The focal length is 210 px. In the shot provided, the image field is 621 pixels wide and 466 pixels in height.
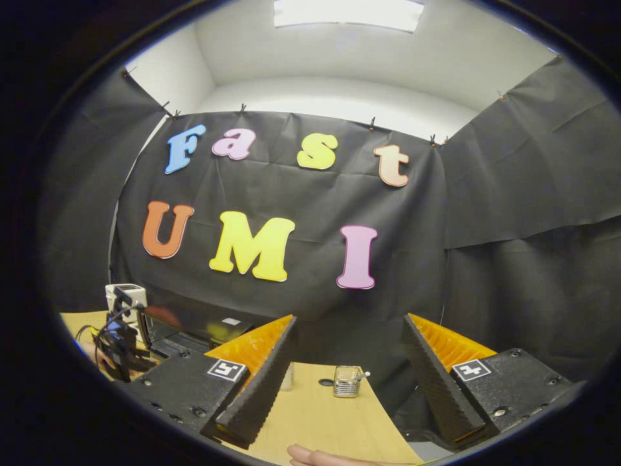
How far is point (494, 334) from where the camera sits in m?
0.396

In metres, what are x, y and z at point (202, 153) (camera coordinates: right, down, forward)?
(-0.642, -0.510, 0.995)

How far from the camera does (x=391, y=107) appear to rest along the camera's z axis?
157.3cm

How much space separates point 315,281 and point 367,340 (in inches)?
14.97

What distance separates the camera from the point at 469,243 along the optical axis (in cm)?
66.7

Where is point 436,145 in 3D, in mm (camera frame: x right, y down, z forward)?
(769, -649, 1033)

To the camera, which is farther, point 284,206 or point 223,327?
point 284,206

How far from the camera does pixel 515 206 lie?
445 mm

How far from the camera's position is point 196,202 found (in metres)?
0.926

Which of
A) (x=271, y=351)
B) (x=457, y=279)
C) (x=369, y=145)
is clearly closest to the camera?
(x=271, y=351)

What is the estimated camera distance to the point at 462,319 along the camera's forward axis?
0.573 meters

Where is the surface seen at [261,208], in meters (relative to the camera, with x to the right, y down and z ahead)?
(-0.229, -0.124, 0.929)

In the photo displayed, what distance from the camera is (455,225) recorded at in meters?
0.782

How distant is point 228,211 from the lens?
91.5cm

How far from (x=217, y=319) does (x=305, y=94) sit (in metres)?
2.188

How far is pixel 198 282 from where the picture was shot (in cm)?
84.1

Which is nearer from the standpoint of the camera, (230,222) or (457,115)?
(230,222)

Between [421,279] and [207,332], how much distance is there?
2.806 ft

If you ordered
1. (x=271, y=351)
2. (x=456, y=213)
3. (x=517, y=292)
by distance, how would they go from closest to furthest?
(x=271, y=351)
(x=517, y=292)
(x=456, y=213)

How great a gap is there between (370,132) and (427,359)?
1272mm

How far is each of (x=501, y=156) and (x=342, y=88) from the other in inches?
73.16

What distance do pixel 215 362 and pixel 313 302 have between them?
79.1 centimetres

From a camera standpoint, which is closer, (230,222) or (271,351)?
(271,351)
